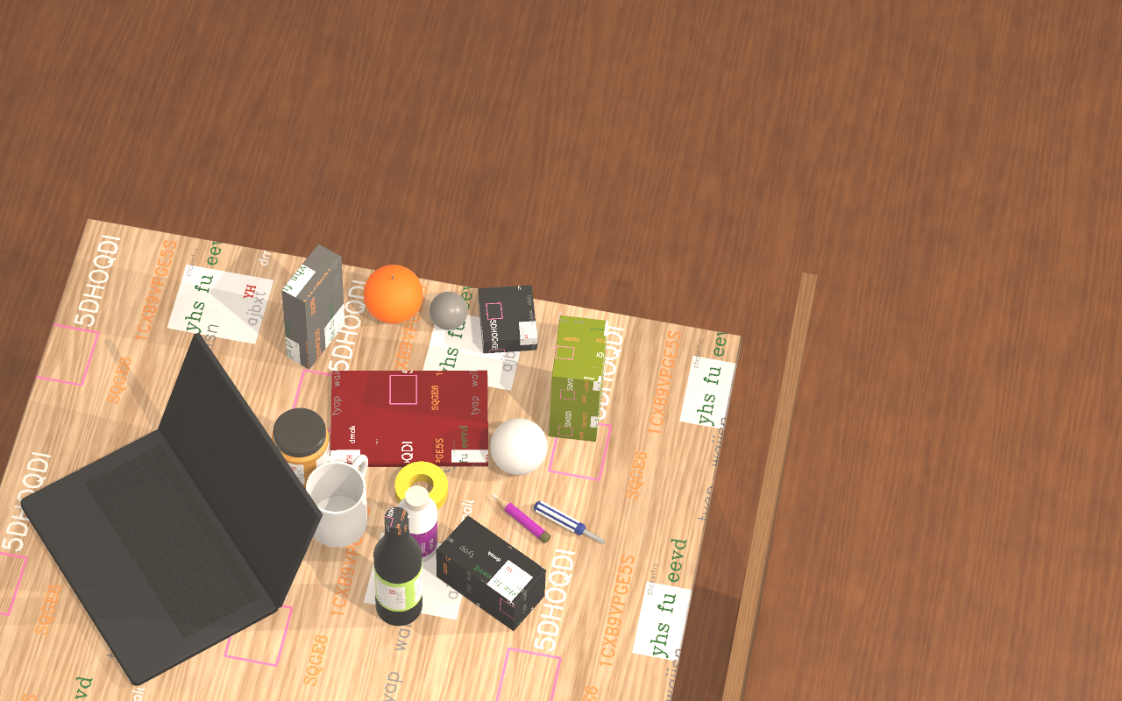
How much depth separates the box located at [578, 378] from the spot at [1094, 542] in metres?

0.96m.

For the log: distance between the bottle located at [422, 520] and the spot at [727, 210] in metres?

1.47m.

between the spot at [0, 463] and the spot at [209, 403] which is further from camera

The spot at [0, 463].

